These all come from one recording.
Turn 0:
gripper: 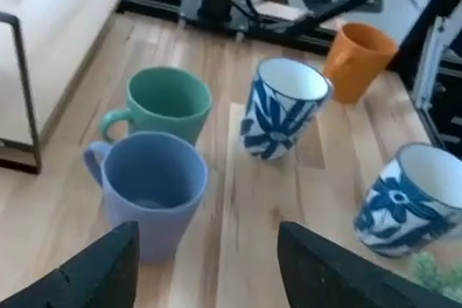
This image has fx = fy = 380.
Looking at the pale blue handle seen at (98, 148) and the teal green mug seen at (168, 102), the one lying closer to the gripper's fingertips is the pale blue handle.
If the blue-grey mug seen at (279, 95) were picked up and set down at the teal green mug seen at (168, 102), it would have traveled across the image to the left.
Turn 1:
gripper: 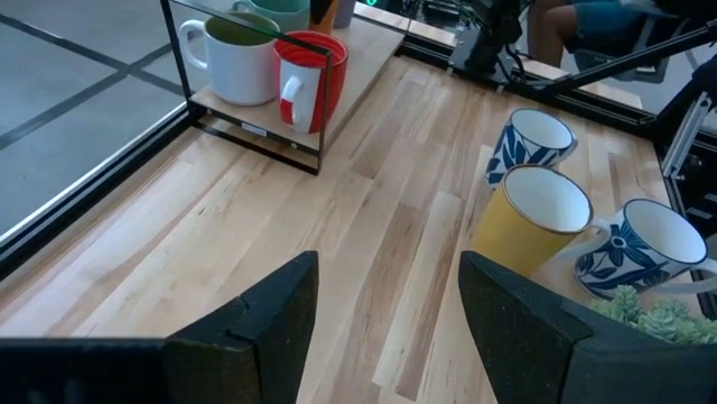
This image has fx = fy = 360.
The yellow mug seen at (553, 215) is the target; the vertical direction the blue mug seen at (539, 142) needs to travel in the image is down.
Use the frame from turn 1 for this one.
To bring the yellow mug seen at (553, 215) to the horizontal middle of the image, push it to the left.
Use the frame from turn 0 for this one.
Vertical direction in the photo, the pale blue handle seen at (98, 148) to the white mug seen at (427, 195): down.
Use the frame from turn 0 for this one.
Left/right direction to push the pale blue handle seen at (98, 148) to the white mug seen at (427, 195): right.
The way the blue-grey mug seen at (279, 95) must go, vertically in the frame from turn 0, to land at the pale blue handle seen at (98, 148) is down.
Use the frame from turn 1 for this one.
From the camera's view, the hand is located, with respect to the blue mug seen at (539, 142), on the left.
